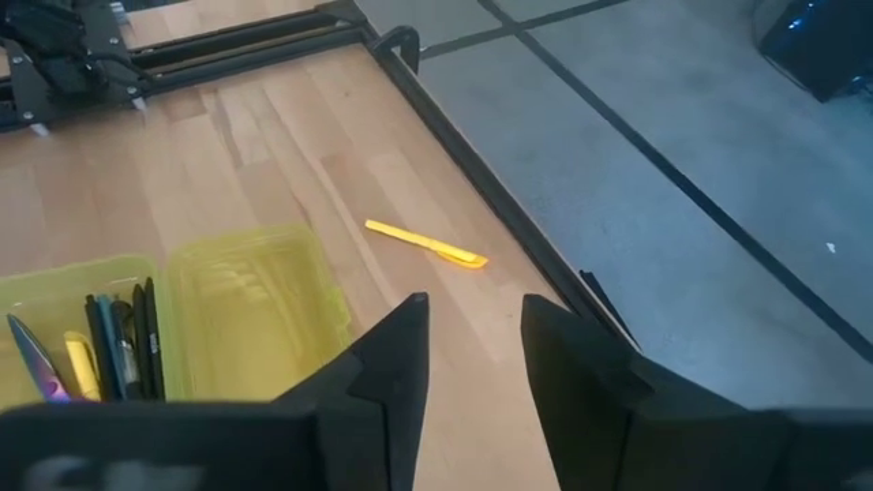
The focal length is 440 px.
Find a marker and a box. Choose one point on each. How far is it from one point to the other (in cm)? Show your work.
Marker: pixel (427, 243), depth ≈ 48.0 cm
Box: pixel (251, 293), depth ≈ 43.7 cm
Gap across the image ≈ 18.0 cm
Depth gap = 48.0 − 43.7 = 4.3 cm
Straight-line distance = √(gap across the image² + depth gap²) = √(18.0² + 4.3²) = 18.5 cm
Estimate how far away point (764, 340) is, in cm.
147.0
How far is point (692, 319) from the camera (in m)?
1.483
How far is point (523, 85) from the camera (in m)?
2.053
